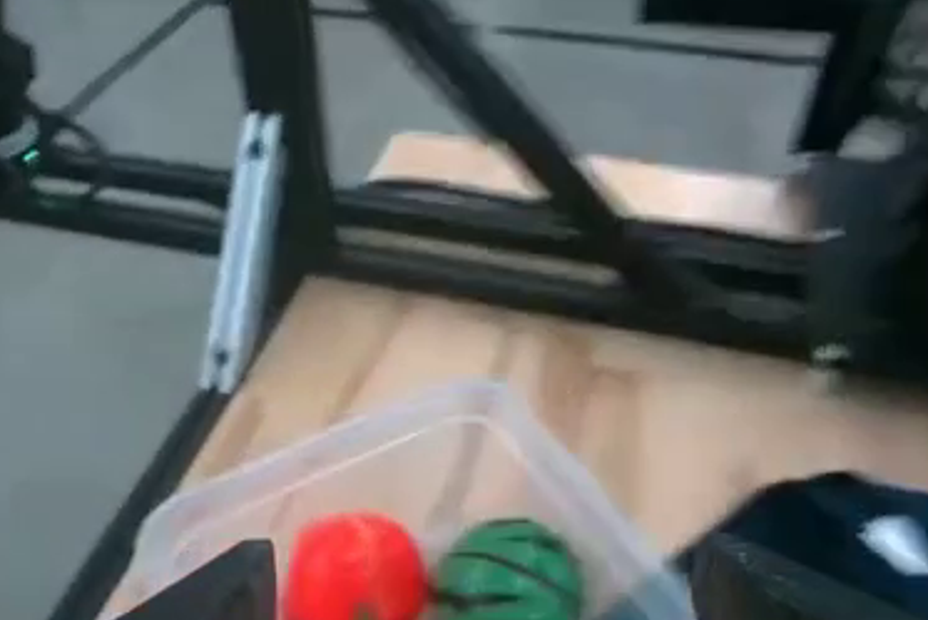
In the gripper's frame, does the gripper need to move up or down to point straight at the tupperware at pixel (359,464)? down
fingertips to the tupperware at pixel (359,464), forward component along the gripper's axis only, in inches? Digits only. 8.9
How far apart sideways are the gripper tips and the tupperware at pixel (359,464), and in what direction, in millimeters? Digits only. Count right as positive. -34
